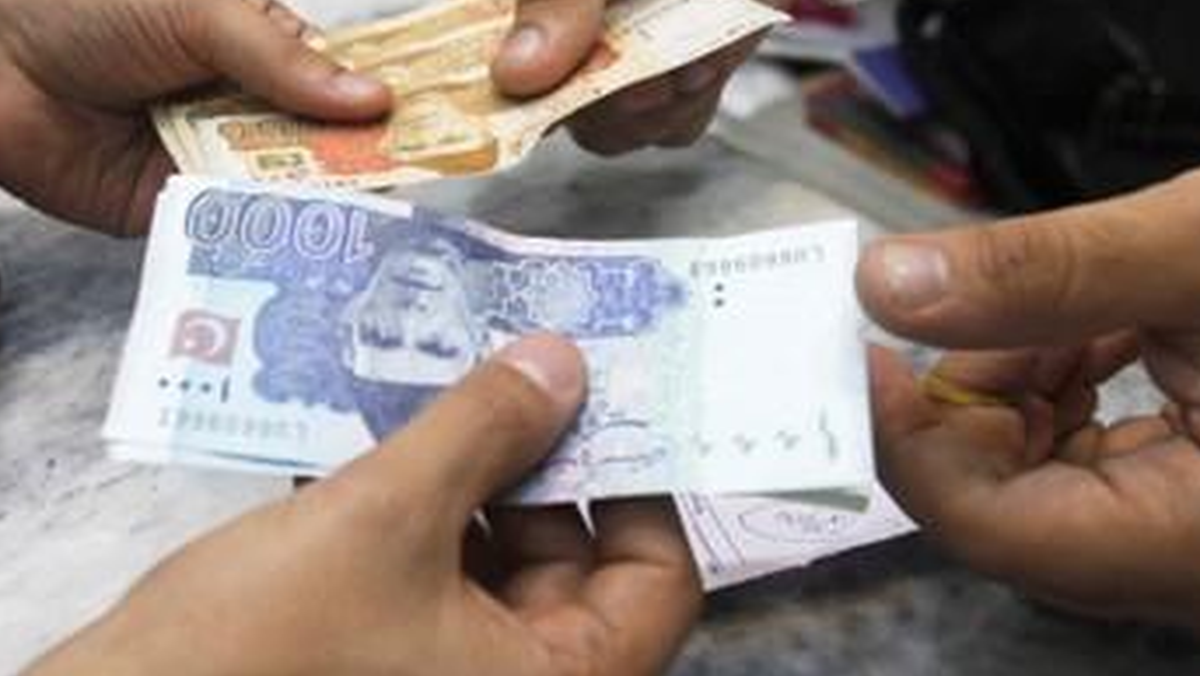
- Roughly how far is the black bag on shelf @ x=1114, y=54 from the orange banknote @ x=453, y=89 in the actual scene?
- around 566 millimetres
- Pick the farther one: the orange banknote @ x=453, y=89 or the banknote @ x=446, y=295.
- the orange banknote
- So how far is point x=802, y=408 from the banknote @ x=446, y=295?
- around 85 millimetres
- Camera-to-black bag on shelf @ x=1114, y=54 range?
- around 924 millimetres
- How far is point x=243, y=611 from me, looking through this camera?
- around 319 millimetres
